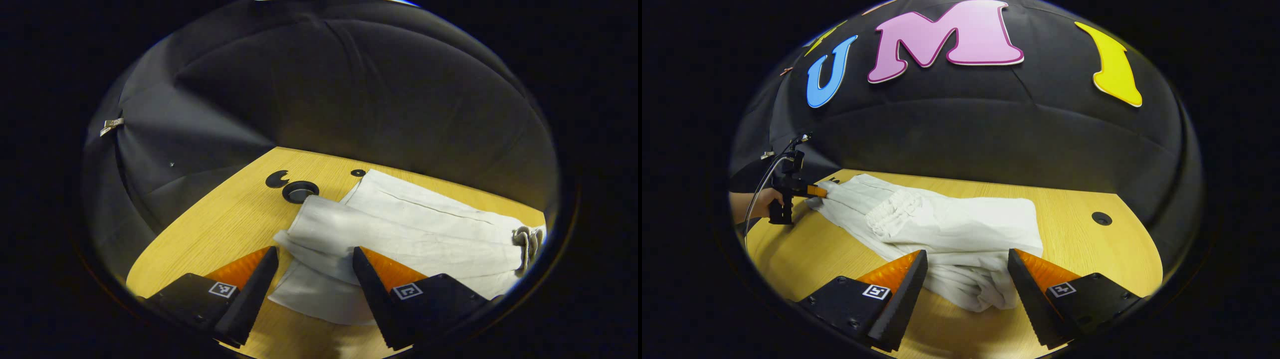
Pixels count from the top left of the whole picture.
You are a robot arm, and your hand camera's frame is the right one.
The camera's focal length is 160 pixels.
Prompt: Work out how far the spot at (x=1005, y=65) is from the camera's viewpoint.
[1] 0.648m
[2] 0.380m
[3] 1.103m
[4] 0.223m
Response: 4

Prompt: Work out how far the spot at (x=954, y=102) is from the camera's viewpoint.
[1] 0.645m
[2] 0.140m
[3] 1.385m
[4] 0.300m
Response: 4

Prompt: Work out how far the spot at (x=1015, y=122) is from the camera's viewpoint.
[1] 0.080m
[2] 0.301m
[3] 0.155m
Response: 2

